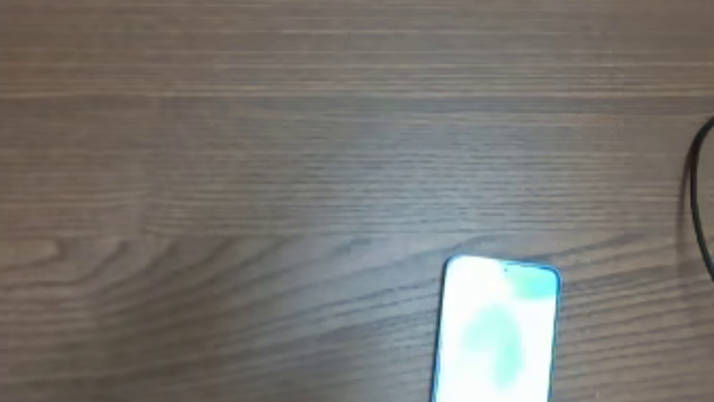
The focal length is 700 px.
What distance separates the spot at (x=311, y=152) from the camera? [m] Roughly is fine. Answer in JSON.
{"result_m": 0.45}
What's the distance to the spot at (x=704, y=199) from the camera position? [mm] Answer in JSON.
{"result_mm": 466}
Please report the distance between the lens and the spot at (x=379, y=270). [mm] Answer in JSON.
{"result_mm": 443}
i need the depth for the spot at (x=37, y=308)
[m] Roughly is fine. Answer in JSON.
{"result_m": 0.42}
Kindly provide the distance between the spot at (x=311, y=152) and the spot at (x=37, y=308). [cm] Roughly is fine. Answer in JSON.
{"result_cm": 19}
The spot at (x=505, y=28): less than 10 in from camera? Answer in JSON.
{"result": false}
